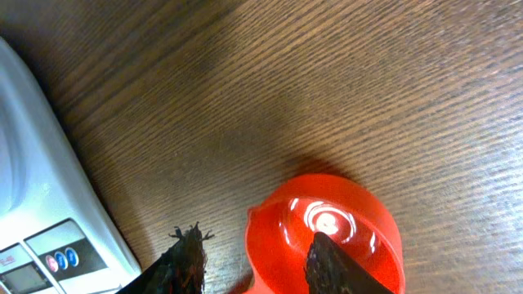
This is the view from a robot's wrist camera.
**Relative to the TCP, is the scale near (66, 256) off to the right?**
No.

**what in-plane offset gets the end effector aligned with the scoop near (276, 249) in the wrist cam view
Measure in cm. Number only. Positive means right and up.**
(+0.8, -2.3)

**Ignoring left-right and up-down, how far ahead of the fingers along the approach axis is the scale near (66, 256)? Measure in cm. Number only.**
5.7

**by how far is the scale near (66, 256) above or below the gripper axis in the wrist cam image
Measure in cm. Number only. Use signs: + is up.**
-6.9

